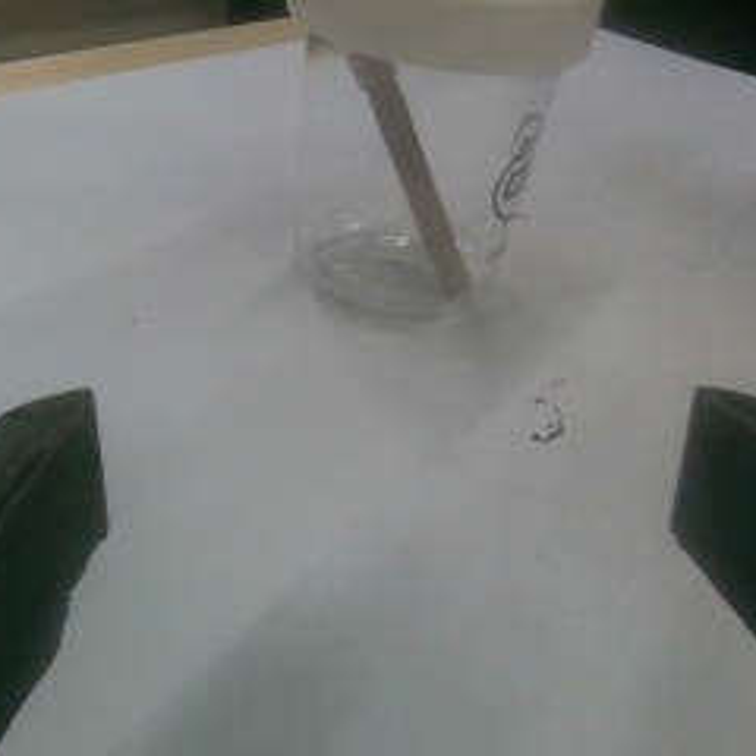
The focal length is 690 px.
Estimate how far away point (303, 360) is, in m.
0.210
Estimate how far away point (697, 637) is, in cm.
15.2
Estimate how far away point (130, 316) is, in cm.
21.9
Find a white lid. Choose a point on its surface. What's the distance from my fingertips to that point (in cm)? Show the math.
Where the fingertips would meet: at (380, 424), depth ≈ 11.4 cm
White lid: at (461, 36), depth ≈ 15.5 cm
Forward = object depth - fingertip depth = 15.5 - 11.4 = 4.1 cm
Right of the fingertips ≈ 2.2 cm
Down from the fingertips ≈ -8.6 cm
Total distance = √(forward² + right² + down²) = √(4.1² + 2.2² + (-8.6)²) = 9.8 cm
